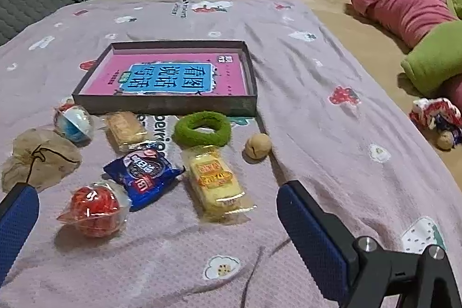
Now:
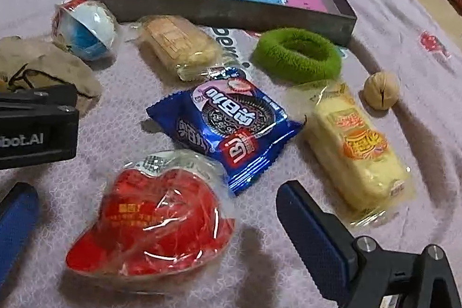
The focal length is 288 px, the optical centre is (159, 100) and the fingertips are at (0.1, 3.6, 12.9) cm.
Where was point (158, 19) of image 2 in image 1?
[116, 115]
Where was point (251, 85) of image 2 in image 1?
[157, 152]
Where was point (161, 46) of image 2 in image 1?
[114, 132]
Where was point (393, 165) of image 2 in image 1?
[233, 189]
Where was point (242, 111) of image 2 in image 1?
[148, 166]
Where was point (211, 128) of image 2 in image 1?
[130, 175]
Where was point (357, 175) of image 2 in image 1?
[204, 195]
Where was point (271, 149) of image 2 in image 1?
[163, 185]
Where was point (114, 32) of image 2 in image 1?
[89, 125]
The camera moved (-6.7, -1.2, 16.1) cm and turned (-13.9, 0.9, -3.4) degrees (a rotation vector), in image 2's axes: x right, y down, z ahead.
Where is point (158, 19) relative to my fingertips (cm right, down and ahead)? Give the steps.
In image 1: (116, 115)
Lens distortion: small
Corrected for the turn = (116, 115) rotated by (13.9, -0.9, 3.4) degrees = (112, 42)
Shift in x = 112 − 158 = -46 px
Pixels from centre = 112 − 159 = -47 px
Depth = (focal length × move right − pixels from centre × move ahead) / shift = (288 × (-6.7) − (-47) × 16.1) / (-46) = (-1929.6 − (-756.7)) / (-46) = -1172.9 / (-46) = 25.5 cm
Right of the camera ≈ -0.1 cm
Down from the camera ≈ -7.4 cm
Offset = (right, down, depth) − fingertips = (-0.1, -7.4, 25.5) − (0.1, 3.6, 12.9) = (-0.2, -11.0, 12.6) cm
Would the fingertips close on that exact spot? no
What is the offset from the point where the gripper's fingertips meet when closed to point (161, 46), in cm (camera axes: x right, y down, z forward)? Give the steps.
In image 1: (114, 132)
Lens distortion: small
Corrected for the turn = (114, 132) rotated by (13.9, -0.9, 3.4) degrees = (109, 59)
Shift in x = 109 − 161 = -52 px
Pixels from centre = 109 − 159 = -50 px
Depth = (focal length × move right − pixels from centre × move ahead) / shift = (288 × (-6.7) − (-50) × 16.1) / (-52) = (-1929.6 − (-805)) / (-52) = -1124.6 / (-52) = 21.6 cm
Right of the camera = (x − centre x) × depth / focal length = (161 − 159) × 21.6 / 288 = 0.2 cm
Down from the camera = (y − centre y) × depth / focal length = (46 − 100) × 21.6 / 288 = -4.1 cm
Offset = (right, down, depth) − fingertips = (0.2, -4.1, 21.6) − (0.1, 3.6, 12.9) = (0.1, -7.7, 8.7) cm
Would the fingertips close on that exact spot? no
